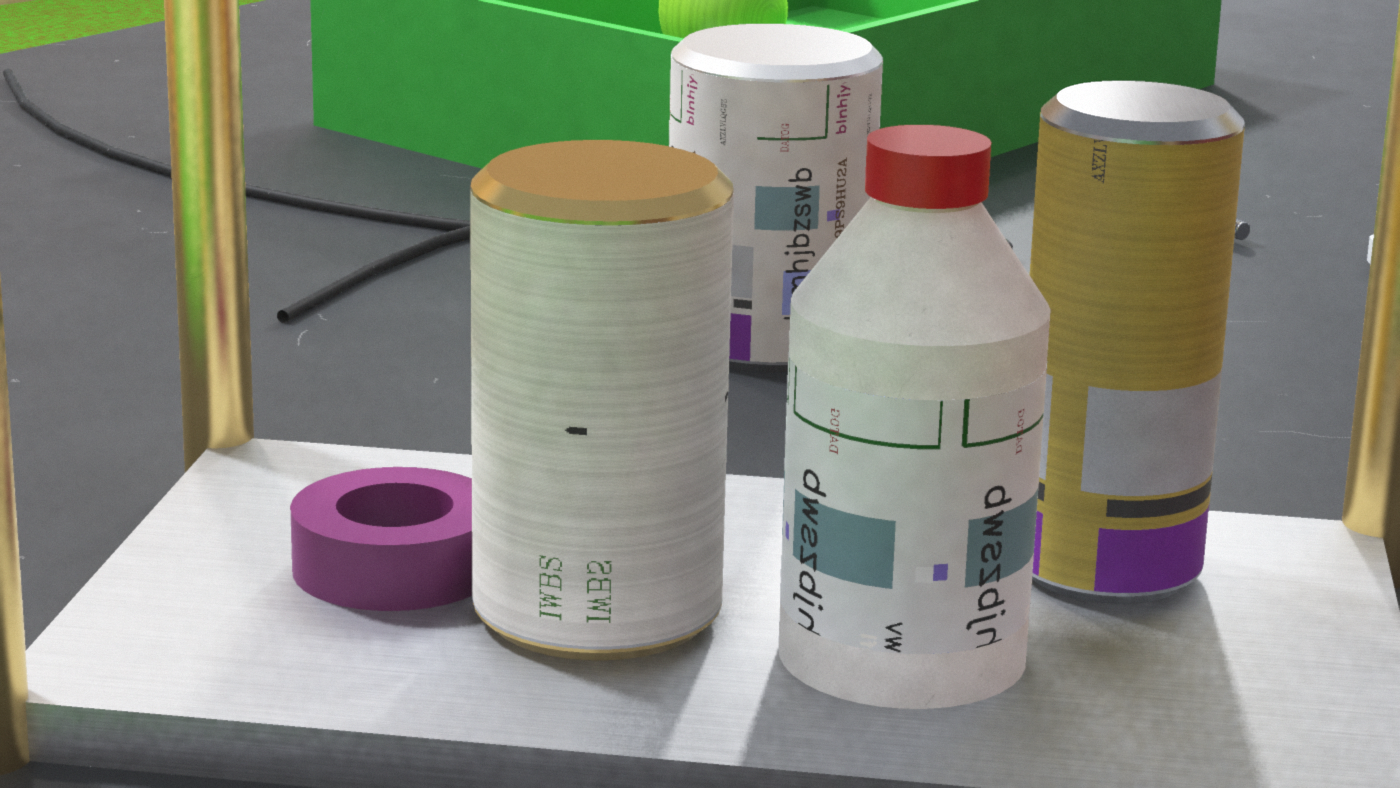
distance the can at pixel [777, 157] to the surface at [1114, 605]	0.25 m
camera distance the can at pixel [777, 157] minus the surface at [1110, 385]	0.21 m
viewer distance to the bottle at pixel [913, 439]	0.65 m
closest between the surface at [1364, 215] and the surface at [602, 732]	the surface at [602, 732]
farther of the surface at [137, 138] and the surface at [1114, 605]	the surface at [137, 138]
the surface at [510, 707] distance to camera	0.67 m
